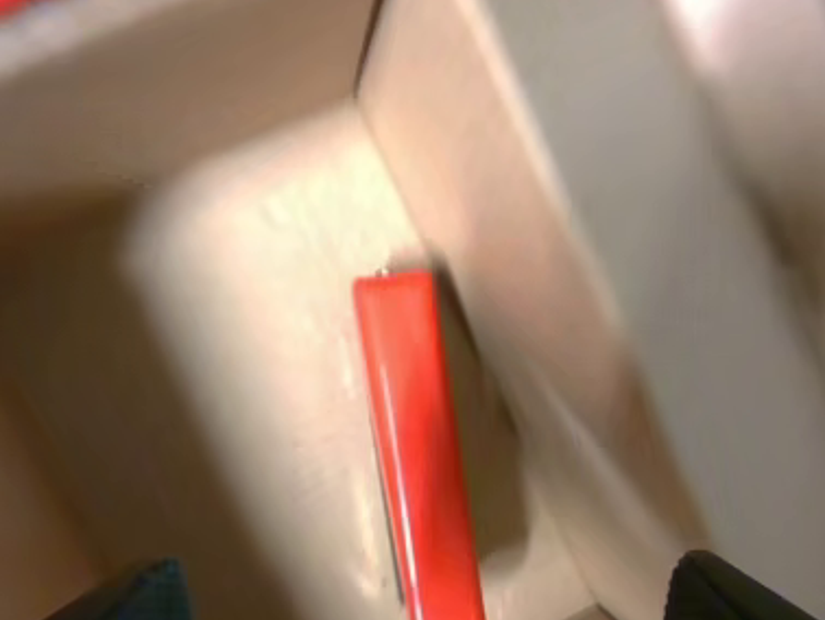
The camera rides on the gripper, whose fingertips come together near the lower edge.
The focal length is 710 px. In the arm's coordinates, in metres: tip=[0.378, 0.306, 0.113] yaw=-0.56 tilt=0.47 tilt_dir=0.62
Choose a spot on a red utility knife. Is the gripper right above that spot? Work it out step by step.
Red utility knife: pixel (396, 297)
Where the gripper would land: (350, 466)
Error right in the picture ≈ 0.008 m
Error up in the picture ≈ 0.049 m
Picture right, in the arm's axes = (cos(yaw), sin(yaw)) = (cos(-0.56), sin(-0.56)) = (0.847, -0.531)
Picture up, in the arm's axes = (-sin(yaw), cos(yaw)) = (0.531, 0.847)
Move = error right × picture right + error up × picture up = 0.008 × (0.847, -0.531) + 0.049 × (0.531, 0.847) = (0.033, 0.037) m
New position = tip + move = (0.378, 0.306) + (0.033, 0.037) = (0.411, 0.343) m
Length of the move = √(0.033² + 0.037²) = 0.050 m
Lined up (within 0.02 m)? 0.050 ≥ 0.02, so no
